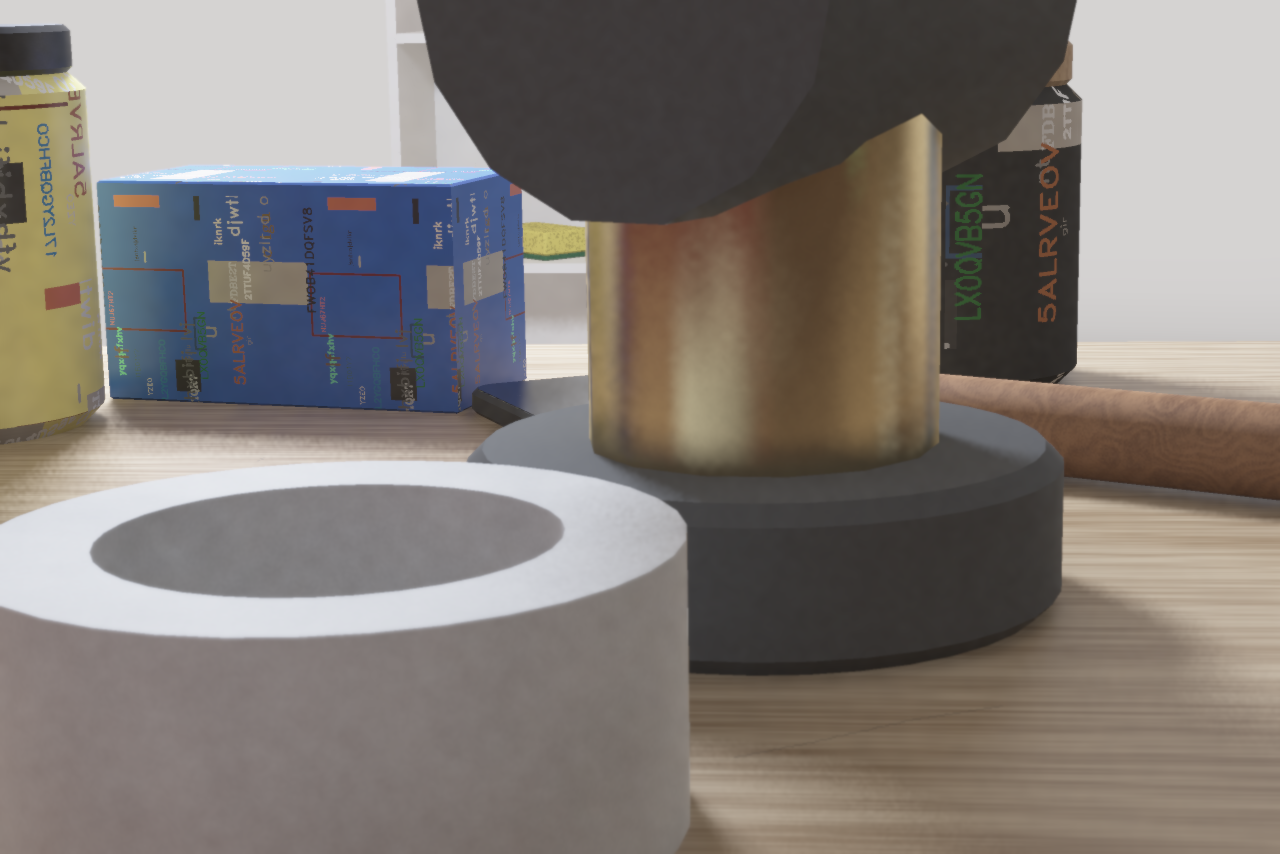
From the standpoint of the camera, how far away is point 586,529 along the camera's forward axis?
36.4 centimetres

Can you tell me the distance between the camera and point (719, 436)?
460mm

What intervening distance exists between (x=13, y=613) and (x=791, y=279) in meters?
0.19

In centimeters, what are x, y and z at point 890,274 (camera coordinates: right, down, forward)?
(5.2, -3.1, 46.2)

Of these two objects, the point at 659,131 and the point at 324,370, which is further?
the point at 324,370

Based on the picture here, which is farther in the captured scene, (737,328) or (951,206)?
(951,206)

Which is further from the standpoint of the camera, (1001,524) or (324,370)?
(324,370)

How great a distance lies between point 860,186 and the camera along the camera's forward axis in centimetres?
45.3

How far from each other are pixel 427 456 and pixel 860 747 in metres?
0.28

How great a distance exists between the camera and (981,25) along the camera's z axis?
1.512 ft

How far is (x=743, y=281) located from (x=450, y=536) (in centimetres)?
9.2

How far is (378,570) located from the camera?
1.321 ft

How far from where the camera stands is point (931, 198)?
1.553ft

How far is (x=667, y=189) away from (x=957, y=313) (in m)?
0.30

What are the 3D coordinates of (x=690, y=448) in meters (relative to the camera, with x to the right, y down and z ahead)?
(0.010, 0.004, 0.463)

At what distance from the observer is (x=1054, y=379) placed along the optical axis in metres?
0.74

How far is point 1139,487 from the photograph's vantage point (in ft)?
1.97

